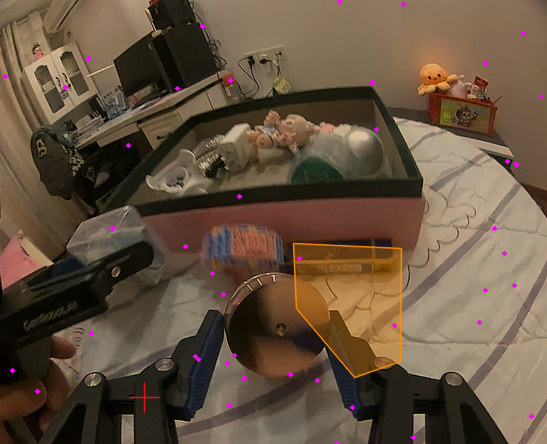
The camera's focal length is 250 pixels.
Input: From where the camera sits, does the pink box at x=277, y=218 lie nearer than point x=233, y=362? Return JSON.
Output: {"estimate": false}
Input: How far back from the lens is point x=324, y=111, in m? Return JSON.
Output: {"estimate_m": 0.327}
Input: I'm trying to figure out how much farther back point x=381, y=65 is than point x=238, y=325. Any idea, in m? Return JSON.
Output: {"estimate_m": 0.924}
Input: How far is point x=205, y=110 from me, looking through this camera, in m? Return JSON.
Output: {"estimate_m": 1.227}
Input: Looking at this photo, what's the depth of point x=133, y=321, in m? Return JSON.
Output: {"estimate_m": 0.174}
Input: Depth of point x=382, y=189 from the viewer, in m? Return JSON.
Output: {"estimate_m": 0.139}
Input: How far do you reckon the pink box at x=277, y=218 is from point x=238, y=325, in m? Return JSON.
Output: {"estimate_m": 0.088}
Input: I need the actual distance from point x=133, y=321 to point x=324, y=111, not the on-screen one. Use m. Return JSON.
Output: {"estimate_m": 0.339}
